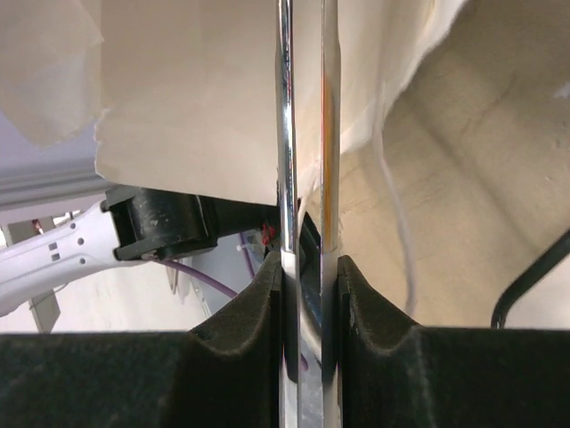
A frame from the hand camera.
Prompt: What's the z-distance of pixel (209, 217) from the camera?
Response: 372 millimetres.

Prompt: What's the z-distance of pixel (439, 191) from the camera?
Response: 221 millimetres.

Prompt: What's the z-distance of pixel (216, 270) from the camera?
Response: 683 millimetres.

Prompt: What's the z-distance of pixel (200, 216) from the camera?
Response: 366 millimetres.

